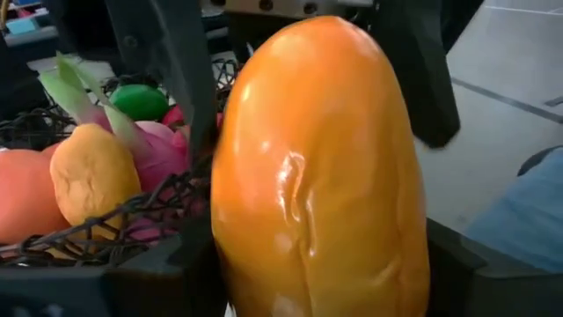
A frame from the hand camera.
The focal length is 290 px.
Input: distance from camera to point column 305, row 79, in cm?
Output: 7.4 cm.
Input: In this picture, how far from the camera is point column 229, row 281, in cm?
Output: 8.5 cm.
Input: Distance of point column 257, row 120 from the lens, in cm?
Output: 7.8 cm.
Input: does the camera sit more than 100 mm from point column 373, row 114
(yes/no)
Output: No.
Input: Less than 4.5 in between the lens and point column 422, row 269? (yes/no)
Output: Yes.
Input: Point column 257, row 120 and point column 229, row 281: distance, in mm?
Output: 48 mm.
